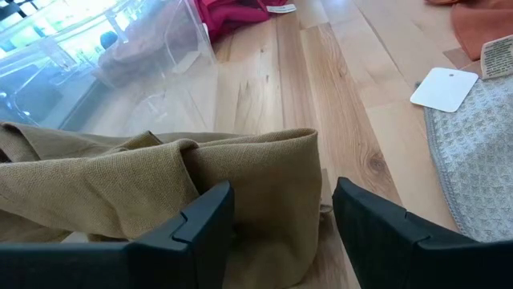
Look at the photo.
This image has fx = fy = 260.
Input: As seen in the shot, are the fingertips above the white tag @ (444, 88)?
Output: No
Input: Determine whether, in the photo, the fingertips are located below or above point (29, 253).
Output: Above
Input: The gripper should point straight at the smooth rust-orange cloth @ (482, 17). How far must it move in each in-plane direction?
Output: Right by 20.5 cm, then up by 8.8 cm
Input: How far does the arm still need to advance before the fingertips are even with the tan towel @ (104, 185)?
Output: 0.9 cm
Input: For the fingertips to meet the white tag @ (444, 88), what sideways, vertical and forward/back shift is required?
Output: Right by 14.4 cm, then up by 2.8 cm, then forward by 12.2 cm
